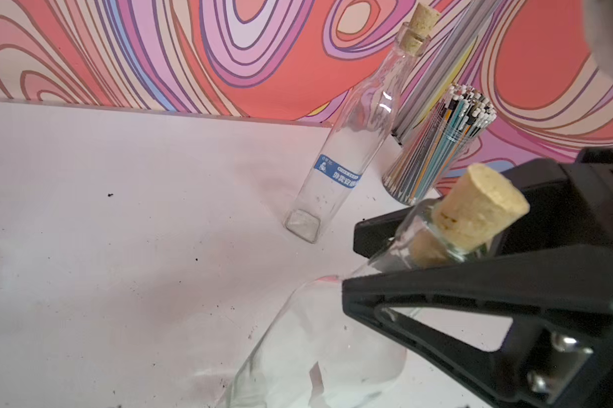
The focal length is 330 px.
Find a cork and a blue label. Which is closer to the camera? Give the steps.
Cork: pixel (477, 215), depth ≈ 11.2 cm
Blue label: pixel (338, 171), depth ≈ 38.0 cm
Depths: 11.2 < 38.0
Closer: cork
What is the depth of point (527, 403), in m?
0.123
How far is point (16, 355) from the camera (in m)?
0.266
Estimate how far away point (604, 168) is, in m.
0.127
